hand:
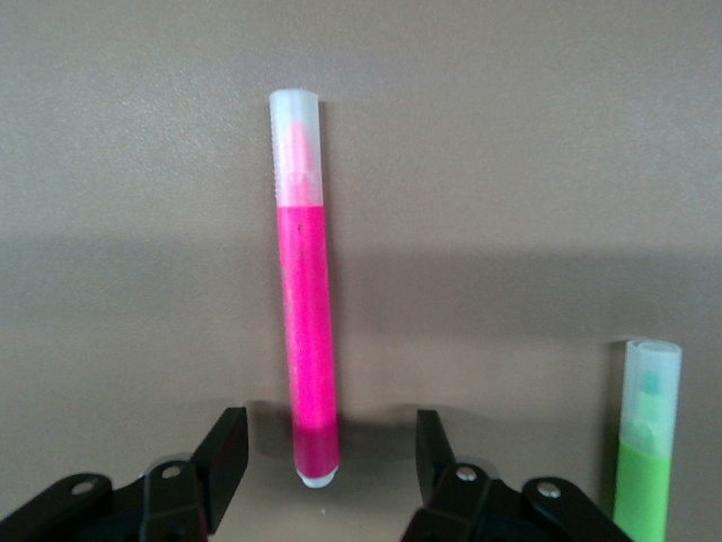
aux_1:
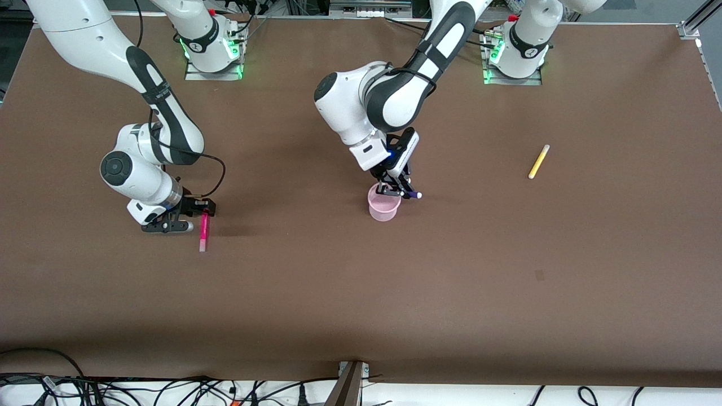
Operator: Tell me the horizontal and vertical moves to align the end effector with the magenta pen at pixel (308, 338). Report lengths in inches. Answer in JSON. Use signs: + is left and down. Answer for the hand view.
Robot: {"left_in": 0.3, "down_in": -1.6}
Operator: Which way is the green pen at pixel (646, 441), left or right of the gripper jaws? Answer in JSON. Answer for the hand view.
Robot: {"answer": "right"}
